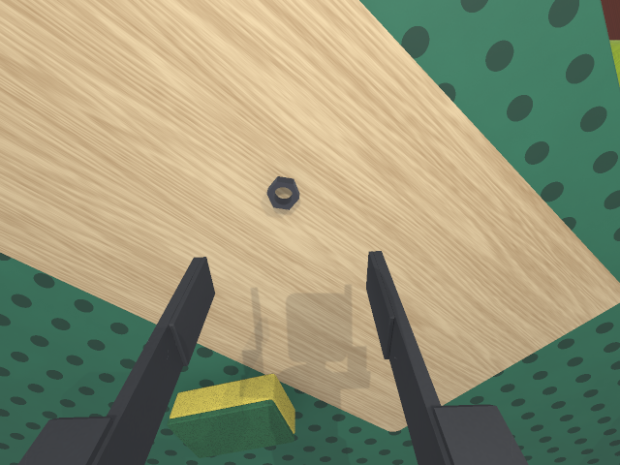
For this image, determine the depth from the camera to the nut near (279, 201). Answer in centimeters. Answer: 21.6 centimeters.
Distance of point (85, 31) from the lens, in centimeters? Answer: It's roughly 16.8 centimeters from the lens.
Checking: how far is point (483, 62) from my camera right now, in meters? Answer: It's 0.181 meters away.
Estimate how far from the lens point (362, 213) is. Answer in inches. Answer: 9.0 inches from the camera.
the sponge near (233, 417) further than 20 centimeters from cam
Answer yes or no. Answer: Yes
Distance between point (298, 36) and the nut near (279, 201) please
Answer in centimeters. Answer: Straight line: 9.8 centimeters.
